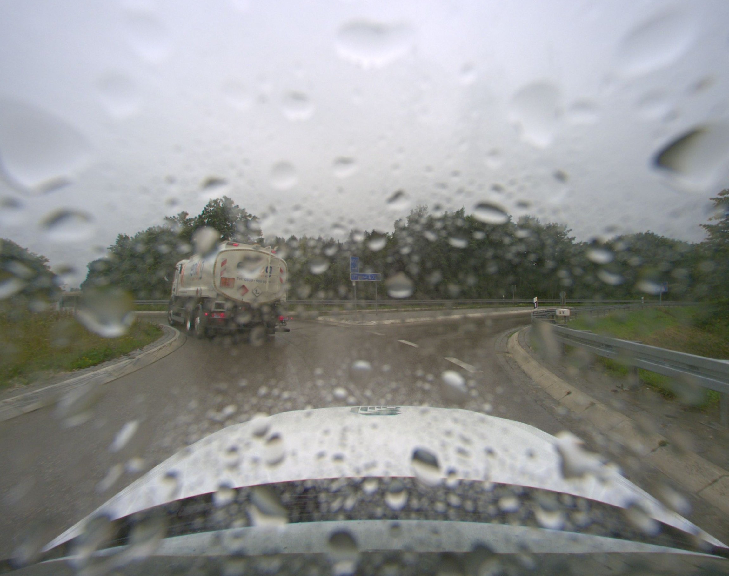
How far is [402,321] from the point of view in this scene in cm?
1618

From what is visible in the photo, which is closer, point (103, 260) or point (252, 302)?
point (252, 302)

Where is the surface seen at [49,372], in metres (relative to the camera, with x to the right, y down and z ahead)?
(-5.19, 1.37, 5.20)

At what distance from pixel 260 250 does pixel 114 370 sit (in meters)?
5.13

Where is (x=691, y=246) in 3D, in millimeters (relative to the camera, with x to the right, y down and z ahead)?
(7594, -944, 6961)

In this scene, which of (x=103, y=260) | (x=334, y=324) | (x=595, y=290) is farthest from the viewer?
(x=103, y=260)

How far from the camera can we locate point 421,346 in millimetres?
8850

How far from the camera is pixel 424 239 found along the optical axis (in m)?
39.5

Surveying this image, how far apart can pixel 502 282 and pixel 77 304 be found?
44.3 m

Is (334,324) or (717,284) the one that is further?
(334,324)

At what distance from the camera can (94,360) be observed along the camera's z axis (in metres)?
5.86

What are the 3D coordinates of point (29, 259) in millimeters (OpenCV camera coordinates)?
(-82095, -6890, 77574)

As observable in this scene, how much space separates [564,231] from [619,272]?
51.7 feet

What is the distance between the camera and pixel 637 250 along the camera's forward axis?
56.2 m

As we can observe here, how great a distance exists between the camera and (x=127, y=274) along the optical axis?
45905mm

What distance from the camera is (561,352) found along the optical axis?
6.96m

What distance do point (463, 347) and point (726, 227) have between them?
6.57 metres

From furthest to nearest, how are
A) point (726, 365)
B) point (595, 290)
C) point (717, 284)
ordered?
point (595, 290) → point (726, 365) → point (717, 284)

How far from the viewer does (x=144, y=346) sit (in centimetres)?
783

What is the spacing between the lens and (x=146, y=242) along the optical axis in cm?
4818

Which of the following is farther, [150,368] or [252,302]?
[252,302]

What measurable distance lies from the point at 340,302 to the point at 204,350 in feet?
31.6

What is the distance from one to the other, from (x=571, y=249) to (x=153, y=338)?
1966 inches
